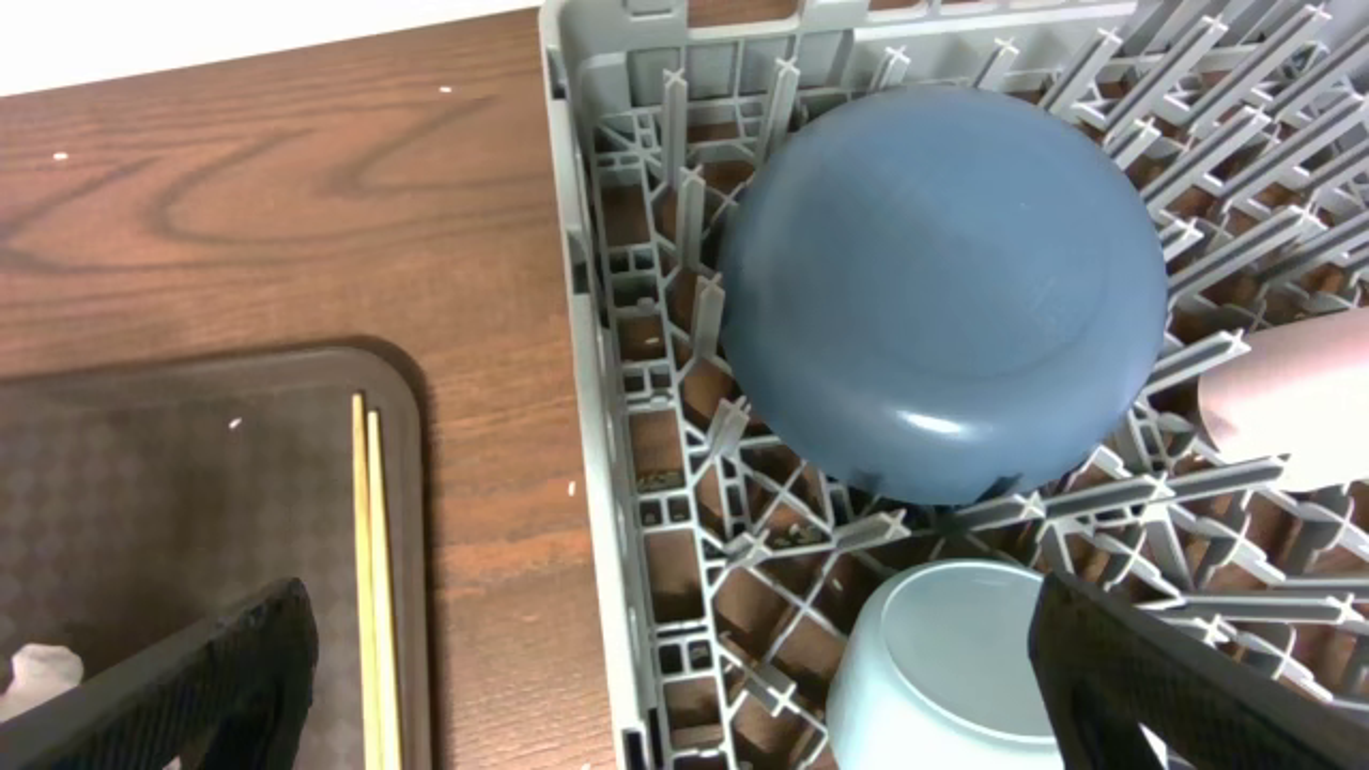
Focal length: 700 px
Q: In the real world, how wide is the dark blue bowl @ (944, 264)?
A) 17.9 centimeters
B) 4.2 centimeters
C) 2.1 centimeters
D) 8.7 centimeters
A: A) 17.9 centimeters
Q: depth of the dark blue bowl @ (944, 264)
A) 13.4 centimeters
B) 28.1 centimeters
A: B) 28.1 centimeters
